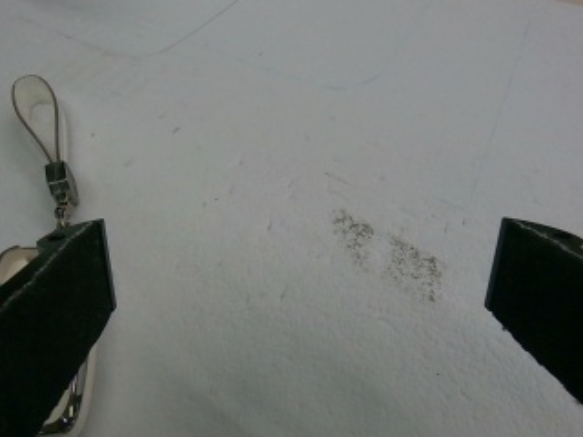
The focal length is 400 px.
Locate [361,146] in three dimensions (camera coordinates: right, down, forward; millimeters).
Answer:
(36, -37, 209)

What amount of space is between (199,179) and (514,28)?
0.845 feet

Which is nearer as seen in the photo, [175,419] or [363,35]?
[175,419]

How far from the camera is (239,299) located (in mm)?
152

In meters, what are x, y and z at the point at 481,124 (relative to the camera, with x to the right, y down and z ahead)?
(0.104, -0.052, 0.226)

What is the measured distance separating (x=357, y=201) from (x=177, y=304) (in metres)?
0.093

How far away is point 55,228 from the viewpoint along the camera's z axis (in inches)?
6.43

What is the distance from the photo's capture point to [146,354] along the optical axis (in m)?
0.136

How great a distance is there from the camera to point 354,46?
26.8 cm

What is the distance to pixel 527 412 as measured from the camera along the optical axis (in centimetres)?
13.7

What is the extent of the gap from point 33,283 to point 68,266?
11 millimetres

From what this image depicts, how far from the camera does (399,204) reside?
0.187m

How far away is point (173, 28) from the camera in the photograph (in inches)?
10.65

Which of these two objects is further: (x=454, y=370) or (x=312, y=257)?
(x=312, y=257)

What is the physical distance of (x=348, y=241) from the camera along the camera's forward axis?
173 millimetres

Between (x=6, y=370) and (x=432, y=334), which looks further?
(x=432, y=334)

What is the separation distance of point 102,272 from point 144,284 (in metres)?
0.069

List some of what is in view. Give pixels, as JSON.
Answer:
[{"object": "fob", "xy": [10, 266]}]
